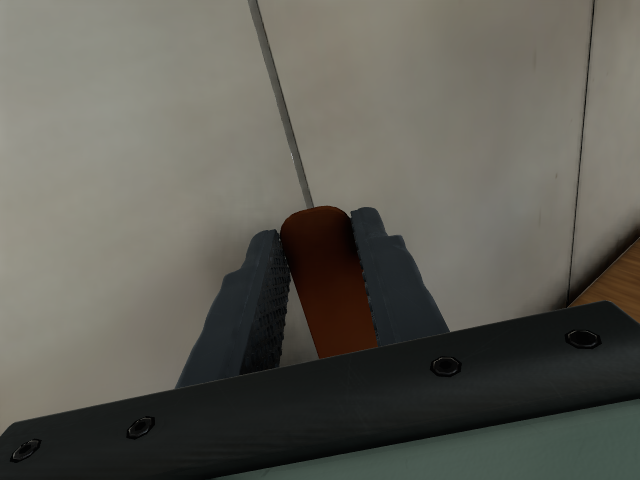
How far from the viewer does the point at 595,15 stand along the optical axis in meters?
0.353

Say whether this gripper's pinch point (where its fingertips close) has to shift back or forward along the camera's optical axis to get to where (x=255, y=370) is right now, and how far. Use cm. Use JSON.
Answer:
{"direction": "back", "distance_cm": 7.7}

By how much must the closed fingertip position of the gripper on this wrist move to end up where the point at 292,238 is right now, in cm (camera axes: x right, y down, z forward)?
(-1.2, -0.3, -0.3)

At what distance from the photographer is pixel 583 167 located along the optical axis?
426 millimetres

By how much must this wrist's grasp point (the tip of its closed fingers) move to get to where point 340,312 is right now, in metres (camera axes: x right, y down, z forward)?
(0.010, 0.032, 0.016)

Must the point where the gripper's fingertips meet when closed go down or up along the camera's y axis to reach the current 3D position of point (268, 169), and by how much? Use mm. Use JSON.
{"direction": "up", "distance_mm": 38}

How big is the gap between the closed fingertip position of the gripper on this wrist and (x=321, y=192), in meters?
0.067

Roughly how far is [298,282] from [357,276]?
2.7 centimetres

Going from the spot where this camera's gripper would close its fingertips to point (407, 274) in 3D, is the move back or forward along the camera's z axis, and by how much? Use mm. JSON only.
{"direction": "back", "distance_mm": 68}

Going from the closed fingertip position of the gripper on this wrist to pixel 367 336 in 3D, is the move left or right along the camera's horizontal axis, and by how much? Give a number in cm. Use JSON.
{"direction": "right", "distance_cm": 2.3}

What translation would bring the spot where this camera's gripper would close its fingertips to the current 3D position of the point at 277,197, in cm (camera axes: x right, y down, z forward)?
(-2.3, -2.5, 4.4)

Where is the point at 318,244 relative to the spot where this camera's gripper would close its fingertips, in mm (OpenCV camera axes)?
(0, 0, -1)

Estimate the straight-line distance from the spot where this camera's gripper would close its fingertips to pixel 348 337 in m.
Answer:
0.054

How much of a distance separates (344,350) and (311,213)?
77 millimetres

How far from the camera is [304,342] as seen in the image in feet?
0.903

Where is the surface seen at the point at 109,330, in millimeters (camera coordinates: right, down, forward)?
(-98, 42, 199)

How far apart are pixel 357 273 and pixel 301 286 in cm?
2.6

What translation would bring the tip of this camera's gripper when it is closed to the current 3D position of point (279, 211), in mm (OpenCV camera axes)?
(-22, -18, 47)

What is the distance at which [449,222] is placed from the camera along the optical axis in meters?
0.325

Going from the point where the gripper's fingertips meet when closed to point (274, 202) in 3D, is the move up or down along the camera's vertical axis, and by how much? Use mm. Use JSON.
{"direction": "up", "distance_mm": 22}
